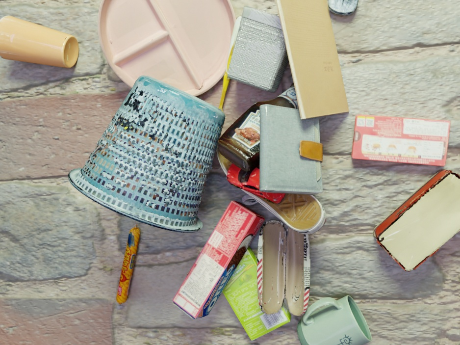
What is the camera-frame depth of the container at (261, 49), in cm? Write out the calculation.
Opposite edges: (271, 14), (253, 86)
Real size across the view ≈ 12.4 cm
Apparent size = √((271 - 253)² + (86 - 14)²) = 74 px
Focal length ≈ 450 px
Distance from the camera = focal length · real size / apparent size = 450 · 12.4 / 74 = 75.4 cm
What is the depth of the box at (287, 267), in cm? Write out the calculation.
Opposite edges: (272, 220), (272, 314)
Real size across the view ≈ 16.1 cm
Apparent size = 314 - 220 = 94 px
Distance from the camera = focal length · real size / apparent size = 450 · 16.1 / 94 = 77.1 cm
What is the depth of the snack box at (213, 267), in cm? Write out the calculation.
Opposite edges: (248, 209), (186, 313)
Real size across the view ≈ 21.3 cm
Apparent size = √((248 - 186)² + (313 - 209)²) = 121 px
Distance from the camera = focal length · real size / apparent size = 450 · 21.3 / 121 = 79.2 cm
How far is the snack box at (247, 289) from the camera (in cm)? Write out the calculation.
Opposite edges: (245, 252), (287, 323)
Real size across the view ≈ 15.0 cm
Apparent size = √((287 - 245)² + (323 - 252)²) = 82 px
Distance from the camera = focal length · real size / apparent size = 450 · 15.0 / 82 = 82.3 cm
